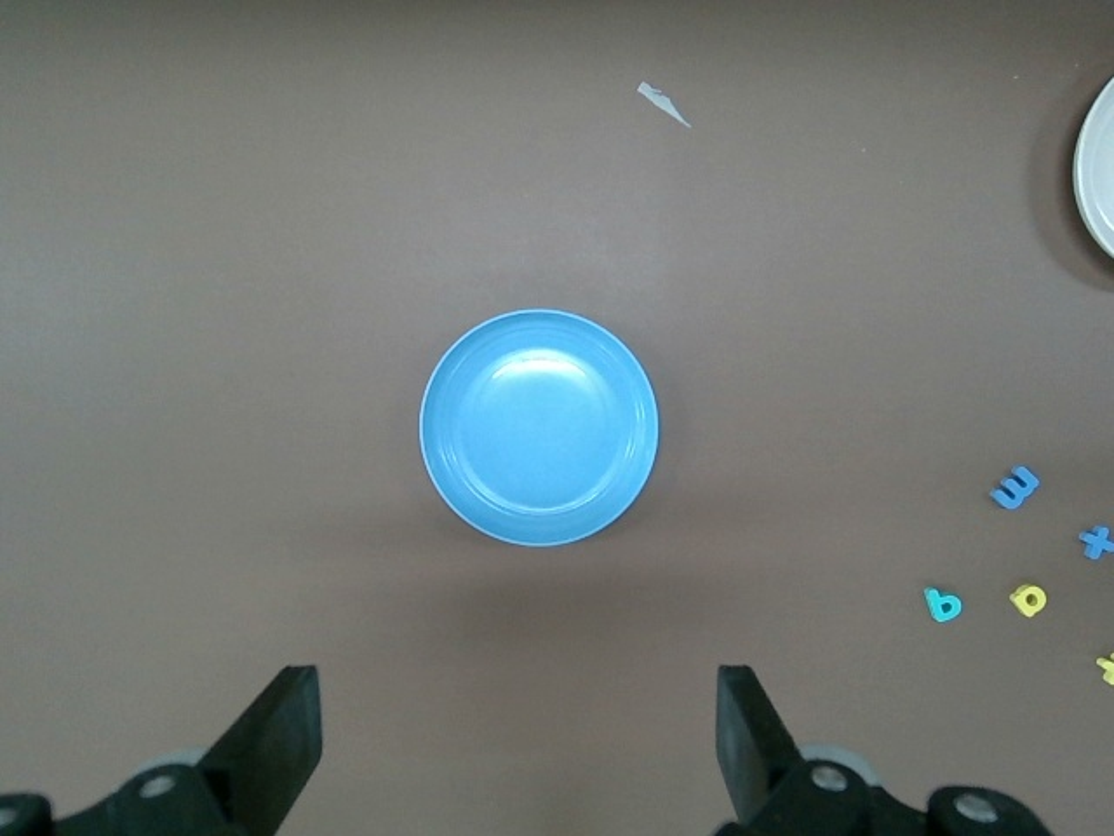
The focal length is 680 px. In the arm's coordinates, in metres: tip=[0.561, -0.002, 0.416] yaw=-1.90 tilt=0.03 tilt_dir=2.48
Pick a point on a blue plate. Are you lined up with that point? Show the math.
Blue plate: at (540, 410)
Going straight down, the gripper lands at: (556, 440)
Error right in the picture ≈ -0.013 m
Error up in the picture ≈ 0.026 m
Picture right, in the arm's axes = (cos(yaw), sin(yaw)) = (cos(-1.90), sin(-1.90)) = (-0.323, -0.946)
Picture up, in the arm's axes = (-sin(yaw), cos(yaw)) = (0.946, -0.323)
Move = error right × picture right + error up × picture up = -0.013 × (-0.323, -0.946) + 0.026 × (0.946, -0.323) = (0.029, 0.004) m
Goal = tip + move = (0.561, -0.002) + (0.029, 0.004) = (0.590, 0.002) m
Length of the move = √(0.029² + 0.004²) = 0.029 m
Lined up (within 0.02 m)? 0.029 ≥ 0.02, so no
